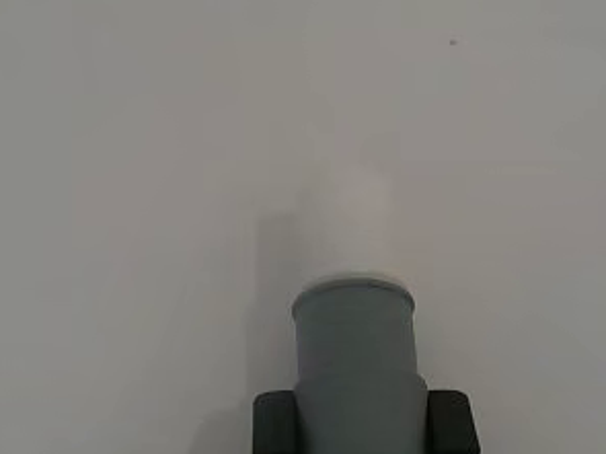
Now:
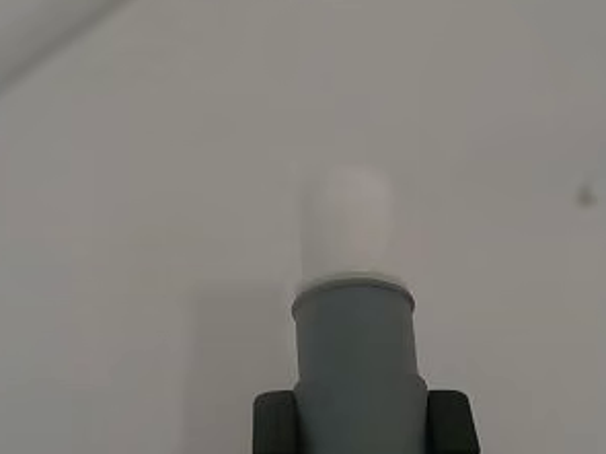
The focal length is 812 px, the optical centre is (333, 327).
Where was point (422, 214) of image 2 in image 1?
[469, 76]
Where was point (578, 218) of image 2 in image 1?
out of view
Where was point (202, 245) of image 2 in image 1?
[220, 84]
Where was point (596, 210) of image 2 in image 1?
out of view
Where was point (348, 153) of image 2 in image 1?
[391, 4]
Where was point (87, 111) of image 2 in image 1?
out of view
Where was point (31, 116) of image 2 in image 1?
out of view
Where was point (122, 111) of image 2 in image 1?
out of view
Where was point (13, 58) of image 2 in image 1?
out of view
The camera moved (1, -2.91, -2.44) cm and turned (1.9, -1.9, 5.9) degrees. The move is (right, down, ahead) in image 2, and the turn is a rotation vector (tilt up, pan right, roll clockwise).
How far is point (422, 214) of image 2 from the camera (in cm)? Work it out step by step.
Same point in image 1: (469, 76)
Lens distortion: small
Corrected for the turn = (469, 76) rotated by (-1.9, 1.9, -5.9) degrees = (470, 90)
Disparity in y = 90 − 214 = -124 px
Pixels from centre = 90 − 327 = -237 px
Depth = (focal length × move down − pixels from centre × move ahead) ÷ disparity = (812 × (-2.91) − (-237) × (-2.44)) ÷ (-124) = (-2362.92 − 578.28) ÷ (-124) = -2941.2 ÷ (-124) = 23.7 cm
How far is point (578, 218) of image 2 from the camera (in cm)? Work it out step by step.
Same point in image 1: out of view, so can't triangulate
Depth by eye ≈ 22.9 cm
